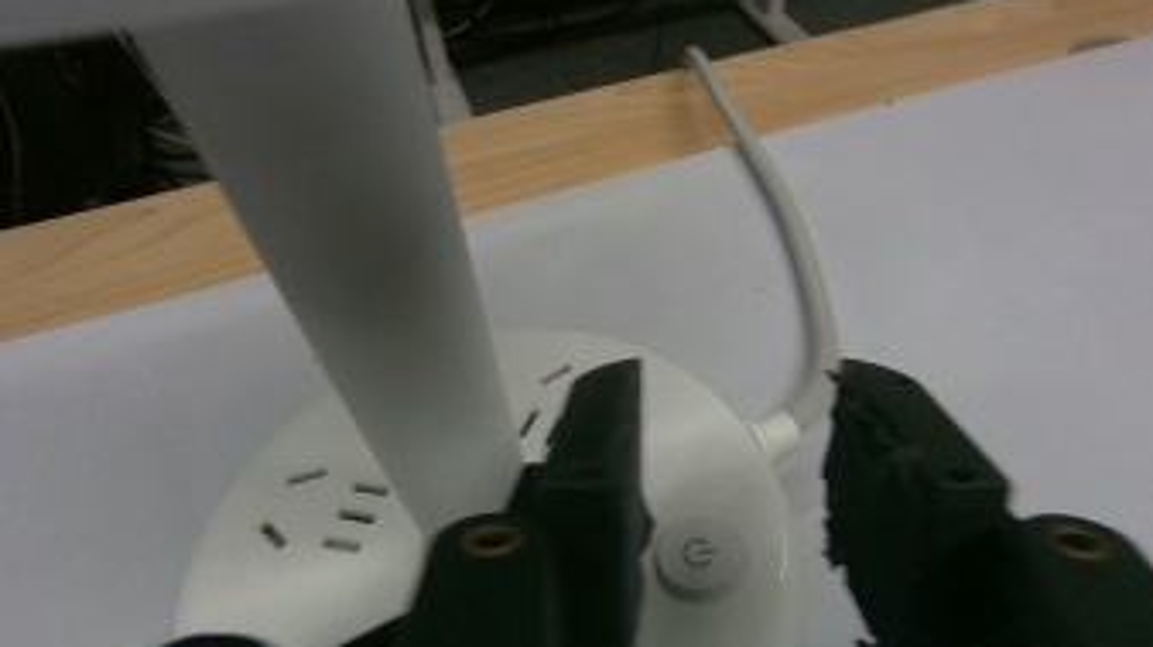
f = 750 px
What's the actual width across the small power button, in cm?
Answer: 1.6 cm
